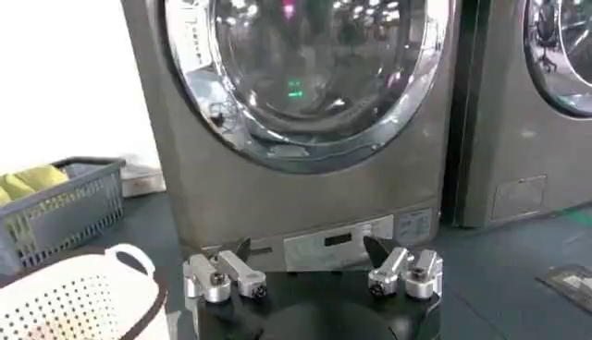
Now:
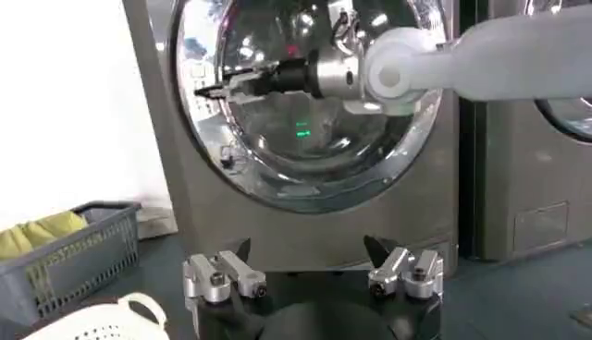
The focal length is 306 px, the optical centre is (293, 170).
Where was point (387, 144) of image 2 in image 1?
[380, 109]
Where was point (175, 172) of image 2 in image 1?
[162, 126]
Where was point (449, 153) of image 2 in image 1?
[440, 122]
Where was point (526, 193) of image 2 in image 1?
[510, 165]
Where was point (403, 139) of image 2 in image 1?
[395, 107]
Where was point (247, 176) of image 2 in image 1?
[237, 134]
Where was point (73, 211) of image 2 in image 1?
[54, 165]
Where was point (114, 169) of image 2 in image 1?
[96, 124]
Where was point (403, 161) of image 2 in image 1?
[393, 128]
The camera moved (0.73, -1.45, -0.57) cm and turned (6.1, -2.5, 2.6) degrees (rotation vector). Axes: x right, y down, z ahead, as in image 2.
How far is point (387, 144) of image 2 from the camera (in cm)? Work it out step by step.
In image 1: (380, 109)
Lens distortion: small
With the camera's turn undone = (380, 109) rotated by (-6.1, 2.5, -2.6) degrees = (391, 138)
Shift in y = 138 - 144 = -6 px, too small to triangulate
Depth: about 66.5 cm
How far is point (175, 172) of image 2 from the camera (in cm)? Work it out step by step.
In image 1: (162, 126)
Lens distortion: small
With the camera's turn undone = (162, 126) rotated by (-6.1, 2.5, -2.6) degrees = (177, 165)
Shift in y = 165 - 172 = -7 px, too small to triangulate
Depth: about 60.8 cm
